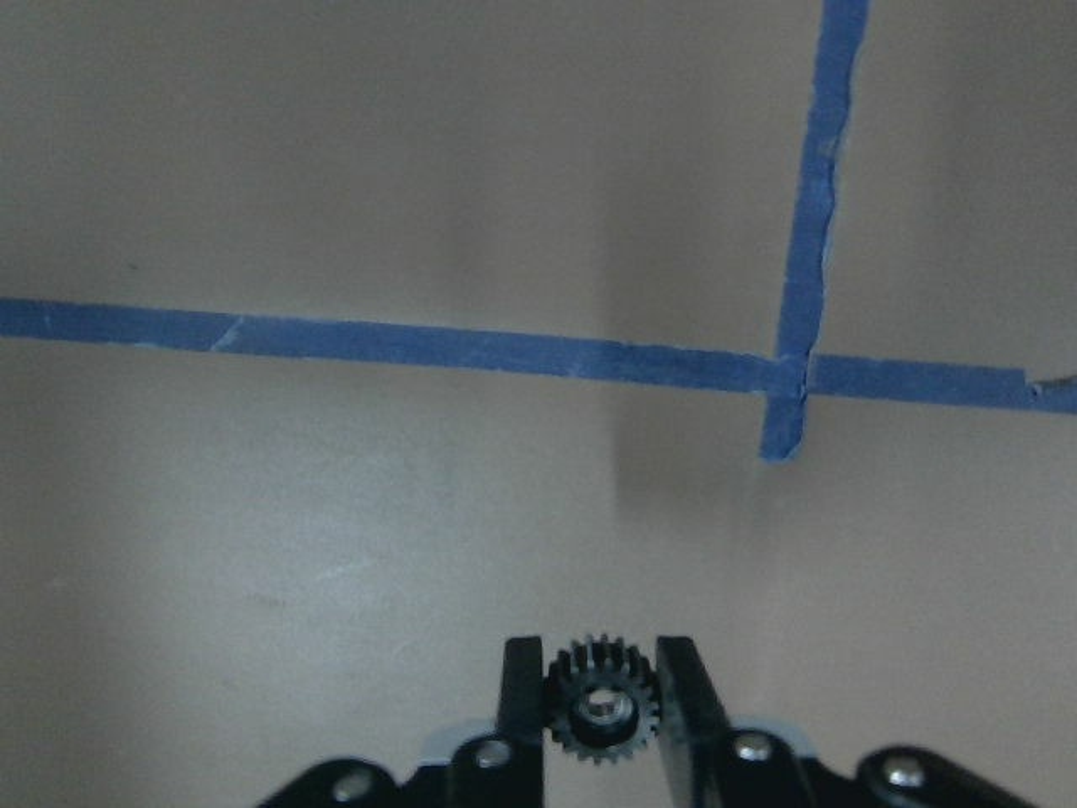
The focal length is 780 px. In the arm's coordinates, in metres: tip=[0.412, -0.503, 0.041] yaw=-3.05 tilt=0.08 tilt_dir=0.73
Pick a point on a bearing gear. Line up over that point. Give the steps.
Bearing gear: pixel (599, 682)
Going straight down, the gripper lands at: (599, 685)
Gap right in the image ≈ 0.000 m
Gap up in the image ≈ 0.003 m
Image right, in the arm's axes = (cos(yaw), sin(yaw)) = (cos(-3.05), sin(-3.05)) = (-0.996, -0.091)
Image up, in the arm's axes = (-sin(yaw), cos(yaw)) = (0.091, -0.996)
Move = gap right * image right + gap up * image up = 0.000 * (-0.996, -0.091) + 0.003 * (0.091, -0.996) = (0.000, -0.003) m
Goal = tip + move = (0.412, -0.503) + (0.000, -0.003) = (0.412, -0.506) m
Distance to move = sqrt(0.000^2 + (-0.003)^2) = 0.003 m
Lined up before the move (within 0.02 m)? 0.003 < 0.02, so yes
